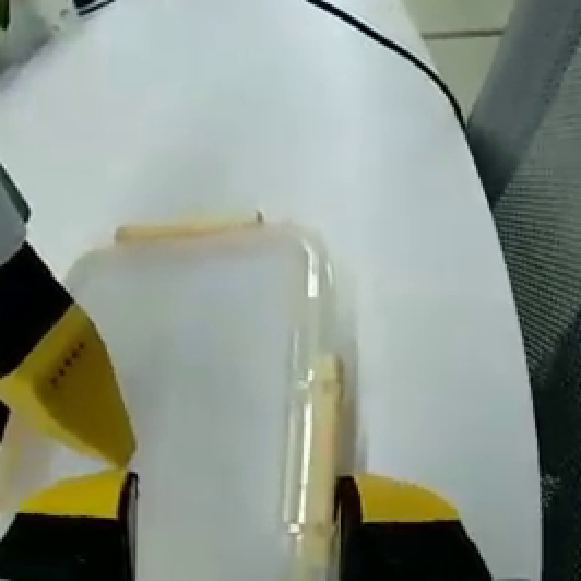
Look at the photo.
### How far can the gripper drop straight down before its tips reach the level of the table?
2.8 inches

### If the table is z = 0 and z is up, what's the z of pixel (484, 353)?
0.0 inches

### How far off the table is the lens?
7.7 inches

